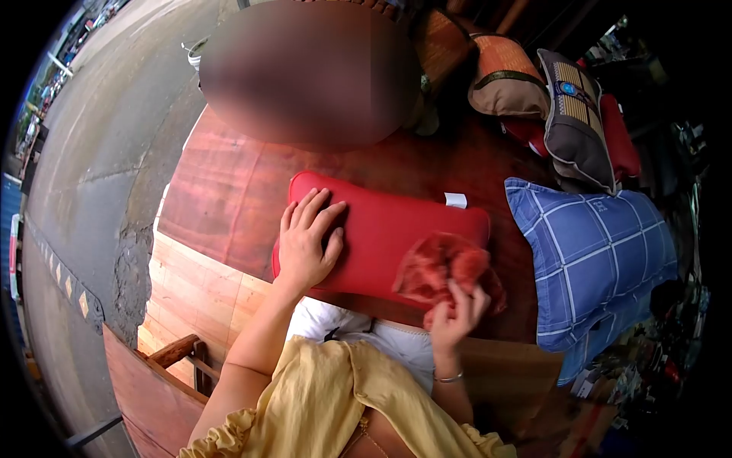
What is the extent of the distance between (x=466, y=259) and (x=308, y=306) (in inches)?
13.55

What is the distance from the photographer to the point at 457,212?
1.266ft

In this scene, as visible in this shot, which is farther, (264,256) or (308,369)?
(264,256)

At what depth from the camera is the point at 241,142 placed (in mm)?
465

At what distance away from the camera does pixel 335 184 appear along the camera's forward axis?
0.368 metres

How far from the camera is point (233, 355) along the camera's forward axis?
1.016ft

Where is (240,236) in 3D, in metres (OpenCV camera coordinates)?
(-0.250, 0.010, 0.450)

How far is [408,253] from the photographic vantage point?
33.6 cm

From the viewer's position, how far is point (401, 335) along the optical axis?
0.466m

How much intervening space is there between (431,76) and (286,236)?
0.389 metres

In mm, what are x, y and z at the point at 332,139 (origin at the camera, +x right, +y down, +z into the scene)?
(-56, -194, 467)

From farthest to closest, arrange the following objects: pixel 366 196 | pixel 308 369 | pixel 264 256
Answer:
pixel 264 256
pixel 366 196
pixel 308 369

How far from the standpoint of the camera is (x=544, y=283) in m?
0.368

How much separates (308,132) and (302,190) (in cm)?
18.1

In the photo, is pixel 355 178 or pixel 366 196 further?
pixel 355 178

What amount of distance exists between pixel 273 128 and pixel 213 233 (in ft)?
0.891

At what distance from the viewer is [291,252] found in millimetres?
320

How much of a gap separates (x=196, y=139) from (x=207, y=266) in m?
0.558

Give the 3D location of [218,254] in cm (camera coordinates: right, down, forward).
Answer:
(-30.6, 5.1, 44.2)

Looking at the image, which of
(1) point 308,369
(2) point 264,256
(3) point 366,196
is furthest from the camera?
(2) point 264,256

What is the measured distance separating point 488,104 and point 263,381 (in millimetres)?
663

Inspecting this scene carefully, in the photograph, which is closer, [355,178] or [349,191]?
[349,191]

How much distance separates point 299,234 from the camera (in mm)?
314
